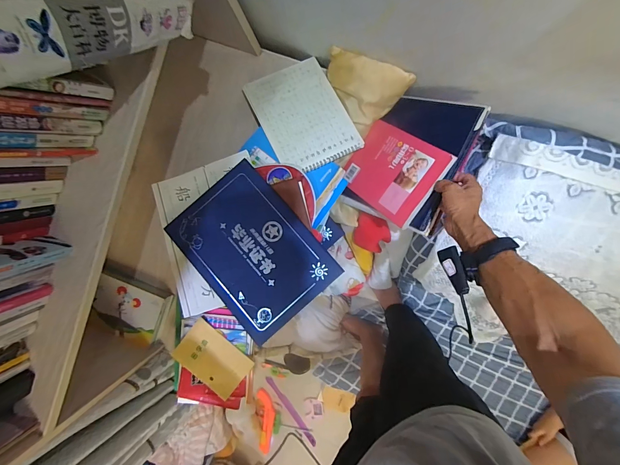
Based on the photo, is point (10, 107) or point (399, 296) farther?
point (399, 296)

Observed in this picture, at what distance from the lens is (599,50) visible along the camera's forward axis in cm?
41.5

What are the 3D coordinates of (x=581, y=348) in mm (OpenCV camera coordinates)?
(264, 113, 297)

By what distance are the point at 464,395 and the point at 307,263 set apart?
44.9 centimetres

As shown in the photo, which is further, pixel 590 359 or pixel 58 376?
pixel 58 376

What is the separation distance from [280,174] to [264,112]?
0.162m

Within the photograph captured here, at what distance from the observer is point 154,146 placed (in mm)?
818

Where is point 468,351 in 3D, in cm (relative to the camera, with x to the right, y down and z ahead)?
(60.6, 45.5, 117.0)

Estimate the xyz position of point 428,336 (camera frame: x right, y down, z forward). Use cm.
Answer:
(38.2, 33.5, 98.3)

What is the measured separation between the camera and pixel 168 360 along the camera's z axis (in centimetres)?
84.4

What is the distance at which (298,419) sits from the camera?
1.752 m

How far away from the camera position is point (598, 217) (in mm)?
621

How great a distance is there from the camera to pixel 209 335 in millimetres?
774

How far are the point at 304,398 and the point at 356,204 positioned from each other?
135.3 cm

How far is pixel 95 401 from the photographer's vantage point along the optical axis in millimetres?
612

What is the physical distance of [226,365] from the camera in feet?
2.525

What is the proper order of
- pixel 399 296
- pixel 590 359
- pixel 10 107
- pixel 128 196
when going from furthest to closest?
1. pixel 399 296
2. pixel 128 196
3. pixel 10 107
4. pixel 590 359

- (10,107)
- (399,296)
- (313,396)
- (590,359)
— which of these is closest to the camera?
(590,359)

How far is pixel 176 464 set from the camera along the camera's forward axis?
64.11 inches

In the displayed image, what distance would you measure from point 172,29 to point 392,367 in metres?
0.750

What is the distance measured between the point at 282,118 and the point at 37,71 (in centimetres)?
49.3

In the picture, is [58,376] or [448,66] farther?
[448,66]

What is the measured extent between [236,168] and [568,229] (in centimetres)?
70.5
